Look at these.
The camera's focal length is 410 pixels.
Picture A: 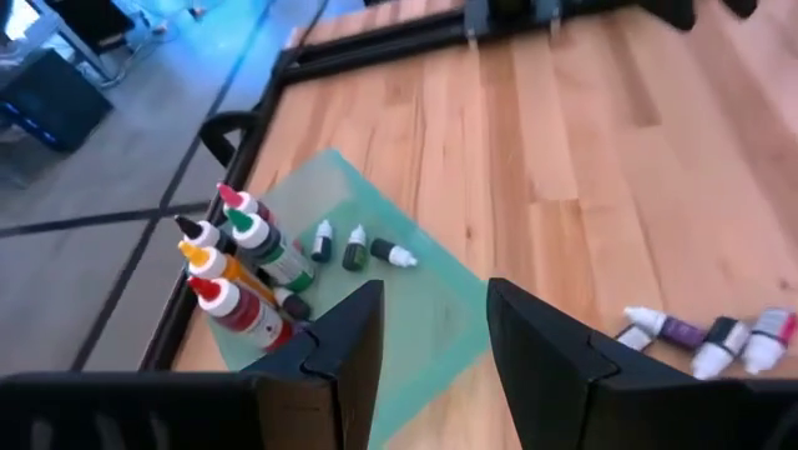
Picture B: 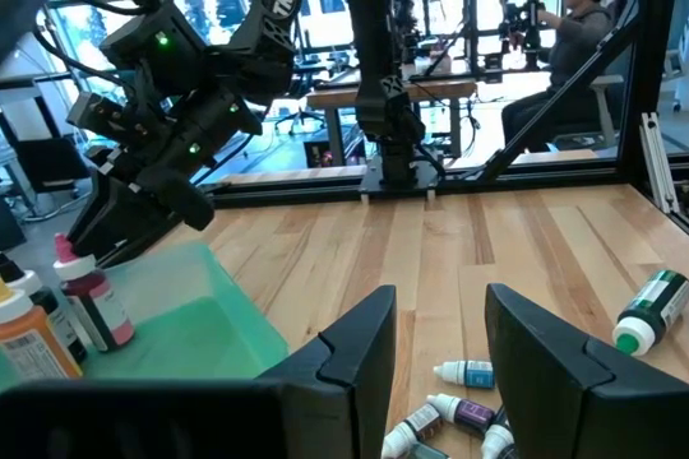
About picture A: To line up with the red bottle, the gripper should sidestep left.
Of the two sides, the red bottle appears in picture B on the left.
